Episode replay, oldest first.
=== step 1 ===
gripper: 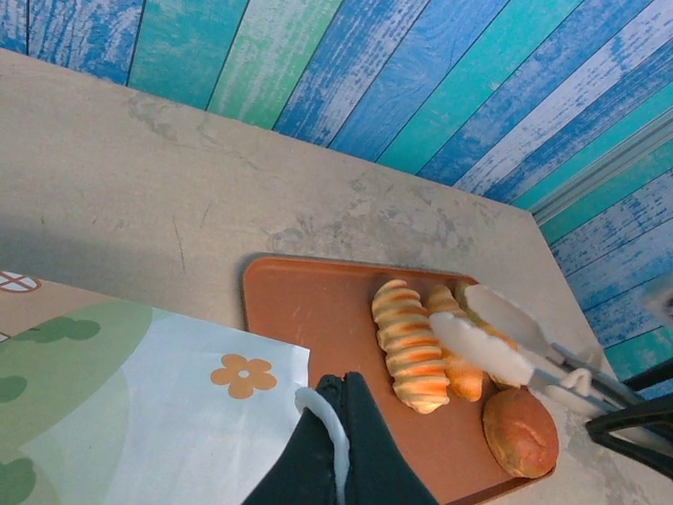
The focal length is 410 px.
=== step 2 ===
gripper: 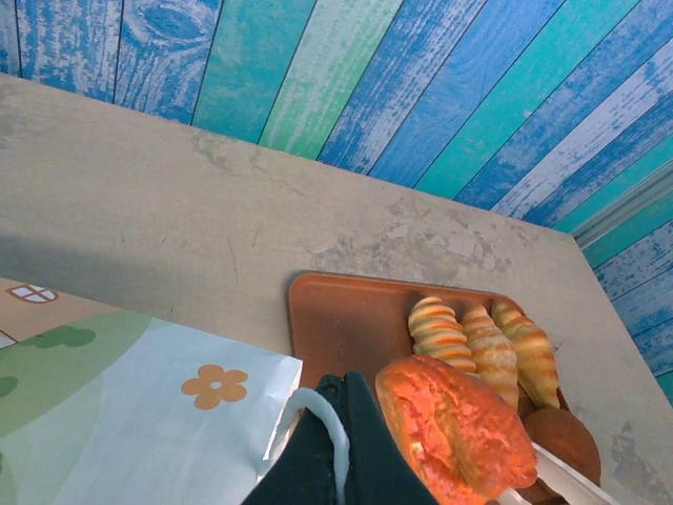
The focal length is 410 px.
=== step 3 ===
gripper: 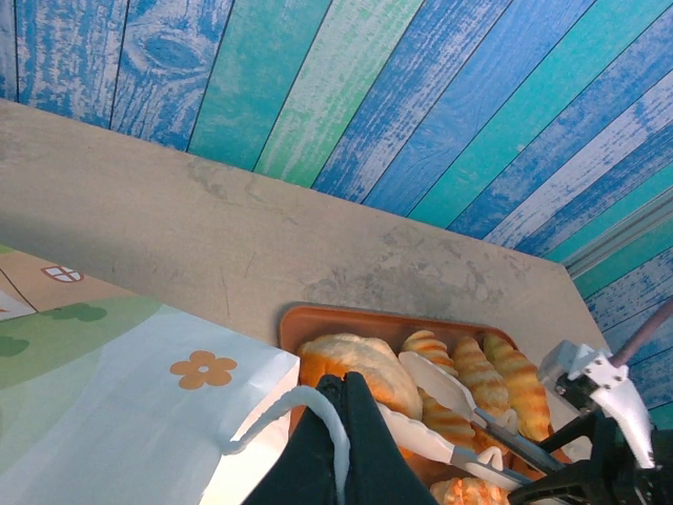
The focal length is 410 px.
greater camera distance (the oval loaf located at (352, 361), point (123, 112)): Point (123, 112)
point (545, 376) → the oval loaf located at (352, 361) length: 16.9 cm
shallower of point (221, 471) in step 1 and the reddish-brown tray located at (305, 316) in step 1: Point (221, 471) in step 1
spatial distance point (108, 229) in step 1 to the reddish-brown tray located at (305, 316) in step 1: 20.1 cm
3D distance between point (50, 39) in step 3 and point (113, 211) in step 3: 19.4 cm
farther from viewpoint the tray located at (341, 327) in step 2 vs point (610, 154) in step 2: Point (610, 154) in step 2
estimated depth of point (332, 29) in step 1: 48.6 cm
